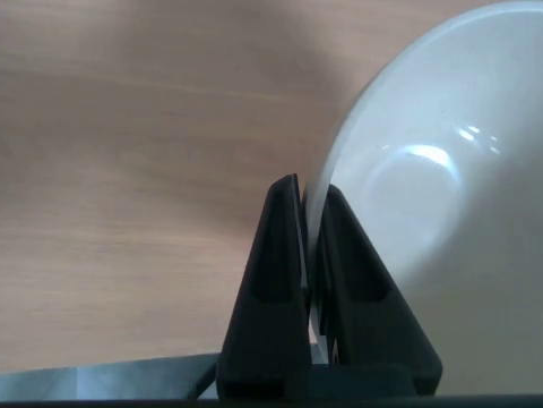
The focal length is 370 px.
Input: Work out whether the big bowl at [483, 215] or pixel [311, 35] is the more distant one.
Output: Pixel [311, 35]
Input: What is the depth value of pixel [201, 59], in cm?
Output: 20.5 cm
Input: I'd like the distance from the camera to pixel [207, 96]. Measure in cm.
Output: 20.3 cm
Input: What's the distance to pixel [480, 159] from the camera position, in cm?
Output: 17.5 cm
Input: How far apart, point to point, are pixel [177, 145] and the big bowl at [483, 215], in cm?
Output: 15.9 cm
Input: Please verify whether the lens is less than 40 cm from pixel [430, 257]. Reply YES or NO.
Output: YES
